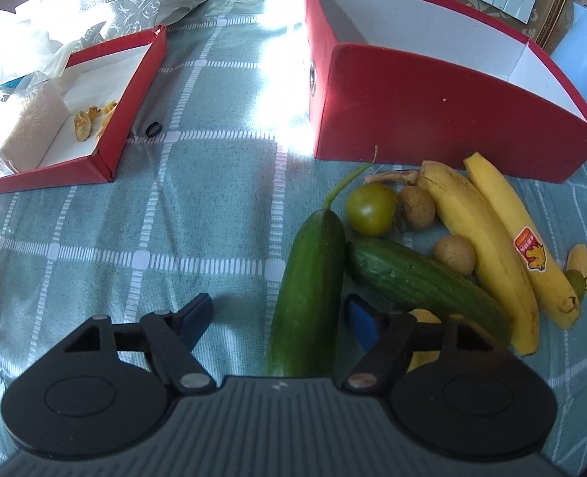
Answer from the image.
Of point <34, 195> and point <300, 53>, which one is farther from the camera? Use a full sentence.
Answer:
Of point <300, 53> and point <34, 195>, the one farther from the camera is point <300, 53>.
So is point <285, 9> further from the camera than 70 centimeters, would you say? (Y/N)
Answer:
N
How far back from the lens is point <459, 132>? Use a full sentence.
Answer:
Point <459, 132> is at a depth of 16.4 centimeters.
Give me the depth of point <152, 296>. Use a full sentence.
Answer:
The distance from the camera to point <152, 296> comes out to 15.9 centimeters.
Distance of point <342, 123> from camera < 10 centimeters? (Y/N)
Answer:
N
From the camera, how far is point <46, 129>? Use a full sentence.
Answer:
Seen from the camera, point <46, 129> lies at a depth of 18.6 centimeters.
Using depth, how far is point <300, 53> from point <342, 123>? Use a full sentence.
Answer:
Between point <300, 53> and point <342, 123>, the distance is 15.6 centimeters.
